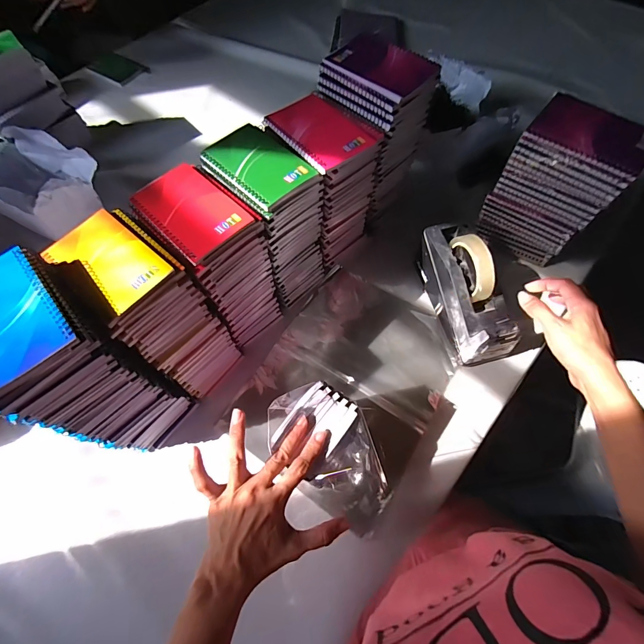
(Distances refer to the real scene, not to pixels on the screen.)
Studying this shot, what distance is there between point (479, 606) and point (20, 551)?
53.4cm

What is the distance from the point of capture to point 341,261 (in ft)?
1.982

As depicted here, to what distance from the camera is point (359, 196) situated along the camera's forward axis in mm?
503

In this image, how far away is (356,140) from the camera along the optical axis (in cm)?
42.2

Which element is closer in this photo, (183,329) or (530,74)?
(183,329)

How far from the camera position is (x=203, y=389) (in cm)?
50.9

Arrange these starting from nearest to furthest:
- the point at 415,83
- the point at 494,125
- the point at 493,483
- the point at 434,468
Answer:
the point at 415,83, the point at 434,468, the point at 494,125, the point at 493,483

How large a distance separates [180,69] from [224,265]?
0.774 metres

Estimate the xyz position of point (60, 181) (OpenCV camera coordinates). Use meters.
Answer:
(-0.438, -0.234, 0.584)

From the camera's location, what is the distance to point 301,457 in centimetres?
34.3

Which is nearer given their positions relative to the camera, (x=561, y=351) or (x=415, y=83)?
(x=561, y=351)

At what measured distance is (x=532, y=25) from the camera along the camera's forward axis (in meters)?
0.831

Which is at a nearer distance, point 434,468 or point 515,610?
point 515,610

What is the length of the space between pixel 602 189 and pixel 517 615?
17.50 inches

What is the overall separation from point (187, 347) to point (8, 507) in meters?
0.330

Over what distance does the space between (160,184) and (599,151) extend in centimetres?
51.0

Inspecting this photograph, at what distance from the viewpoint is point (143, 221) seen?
0.385 metres

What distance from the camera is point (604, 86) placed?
0.808 meters

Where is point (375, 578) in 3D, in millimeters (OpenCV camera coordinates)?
(65, 313, 427)

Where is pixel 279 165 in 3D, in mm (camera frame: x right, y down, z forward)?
(-50, -185, 412)

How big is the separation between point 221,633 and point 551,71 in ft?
3.845

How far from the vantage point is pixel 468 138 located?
636 mm

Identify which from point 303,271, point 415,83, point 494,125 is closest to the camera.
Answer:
point 415,83
